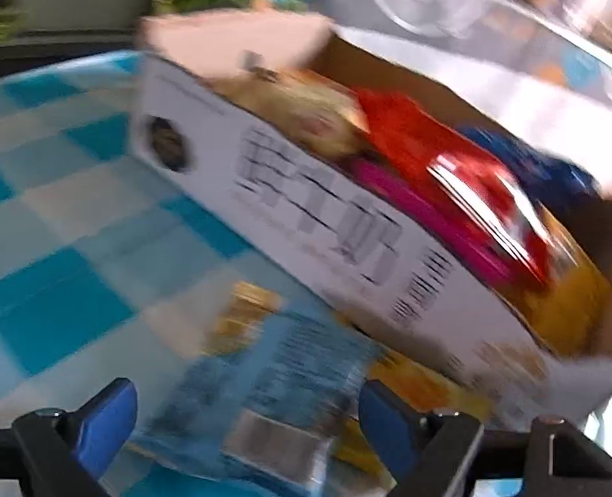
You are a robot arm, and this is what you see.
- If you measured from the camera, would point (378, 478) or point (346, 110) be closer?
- Point (378, 478)
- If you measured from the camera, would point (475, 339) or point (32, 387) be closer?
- Point (32, 387)
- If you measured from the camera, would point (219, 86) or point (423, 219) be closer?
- Point (423, 219)
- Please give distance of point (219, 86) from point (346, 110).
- 10.4 cm
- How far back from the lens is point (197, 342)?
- 19.5 cm
